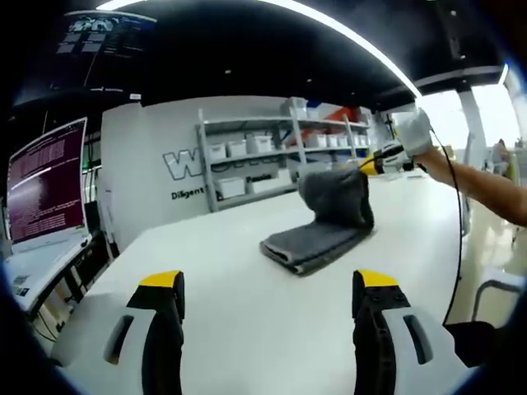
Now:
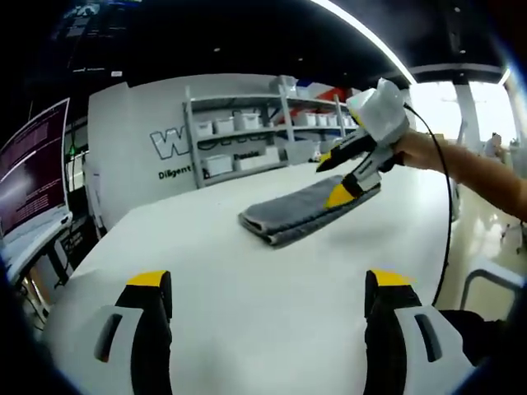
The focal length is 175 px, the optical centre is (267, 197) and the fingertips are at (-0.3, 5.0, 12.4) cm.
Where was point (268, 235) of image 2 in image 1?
[294, 266]
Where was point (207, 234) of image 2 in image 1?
[230, 262]
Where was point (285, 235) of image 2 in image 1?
[310, 265]
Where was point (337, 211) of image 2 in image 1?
[356, 238]
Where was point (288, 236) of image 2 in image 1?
[313, 265]
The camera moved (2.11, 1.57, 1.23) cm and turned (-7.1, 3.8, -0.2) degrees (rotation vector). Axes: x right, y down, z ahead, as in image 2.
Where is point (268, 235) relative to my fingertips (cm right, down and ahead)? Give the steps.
Same point in image 1: (294, 266)
Lens distortion: too large to triangulate
Estimated depth ~ 26.9 cm
Right of the camera ~ 0.1 cm
Down from the camera ~ 6.0 cm
From the fingertips = (right, down, depth) - fingertips = (0.1, 6.0, 26.9) - (-0.3, 5.0, 12.4) = (0.4, 1.0, 14.5) cm
Between the fingers? no
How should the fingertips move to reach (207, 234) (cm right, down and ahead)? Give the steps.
Same point in image 1: (230, 262)
Lens distortion: small
With the camera's turn undone = (230, 262) rotated by (7.1, -3.8, 0.2) degrees = (219, 239)
Shift in x = 219 - 207 = 12 px
Pixels from centre = 219 - 267 = -48 px
Depth = (focal length * move right - pixels from centre * move ahead) / shift = (175 * 2.11 - (-48) * 1.23) / 12 = (369.25 - (-59.04)) / 12 = 428.29 / 12 = 35.7 cm
Right of the camera ~ -12.8 cm
Down from the camera ~ 7.9 cm
From the fingertips = (right, down, depth) - fingertips = (-12.8, 7.9, 35.7) - (-0.3, 5.0, 12.4) = (-12.5, 2.9, 23.3) cm
Between the fingers? no
